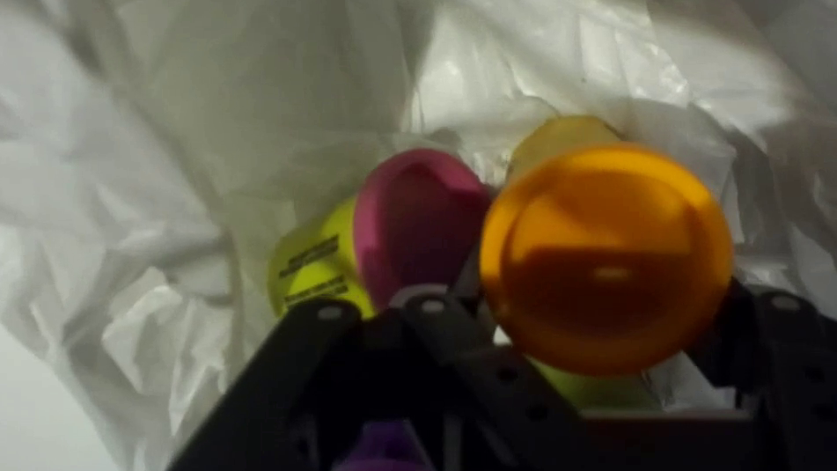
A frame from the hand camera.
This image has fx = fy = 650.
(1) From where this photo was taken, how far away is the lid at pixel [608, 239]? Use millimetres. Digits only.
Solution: 148
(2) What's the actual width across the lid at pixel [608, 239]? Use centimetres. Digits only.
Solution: 5.6
